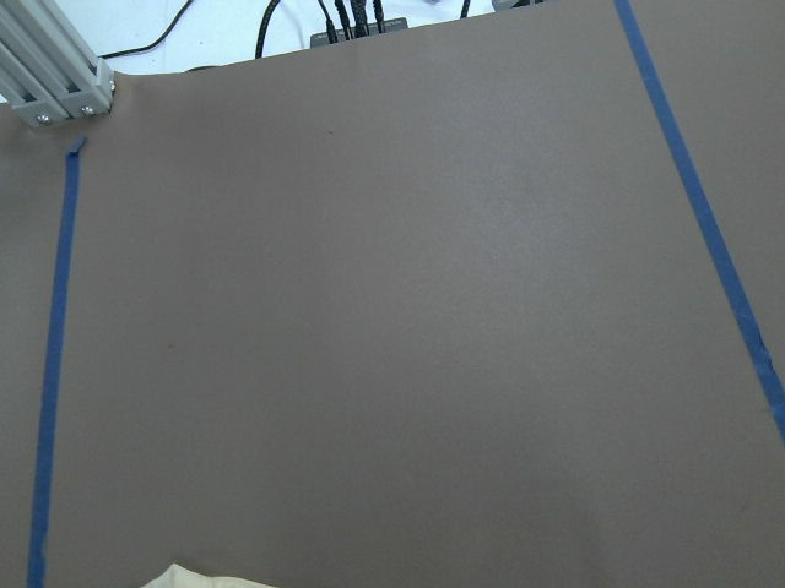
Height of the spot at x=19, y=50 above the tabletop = 69 mm.
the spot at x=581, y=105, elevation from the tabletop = 0 mm.
